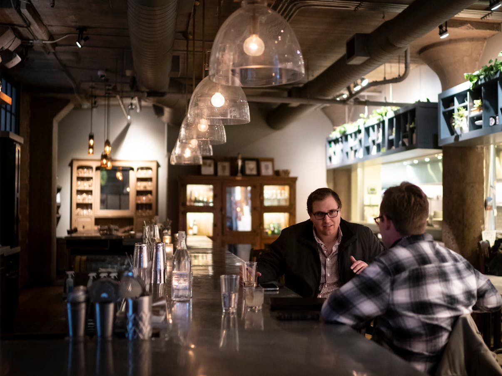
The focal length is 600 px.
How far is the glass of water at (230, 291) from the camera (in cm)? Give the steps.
Opposite edges: (229, 274), (229, 313)
Physical size ≈ 15.9 cm
Size in the image = 313 − 274 = 39 px
Distance from the camera = focal length × physical size / size in the image = 600 × 15.9 / 39 = 244.6 cm
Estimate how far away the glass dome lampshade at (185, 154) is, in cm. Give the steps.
Opposite edges: (169, 156), (202, 156)
Physical size ≈ 32.5 cm
Size in the image = 202 − 169 = 33 px
Distance from the camera = focal length × physical size / size in the image = 600 × 32.5 / 33 = 590.9 cm
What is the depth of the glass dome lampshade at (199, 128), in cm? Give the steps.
Opposite edges: (180, 128), (225, 133)
Physical size ≈ 33.5 cm
Size in the image = √((225 − 180)² + (133 − 128)²) = 45 px
Distance from the camera = focal length × physical size / size in the image = 600 × 33.5 / 45 = 446.7 cm
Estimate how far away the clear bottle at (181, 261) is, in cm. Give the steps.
Opposite edges: (181, 230), (181, 301)
Physical size ≈ 32.6 cm
Size in the image = 301 − 230 = 71 px
Distance from the camera = focal length × physical size / size in the image = 600 × 32.6 / 71 = 275.5 cm
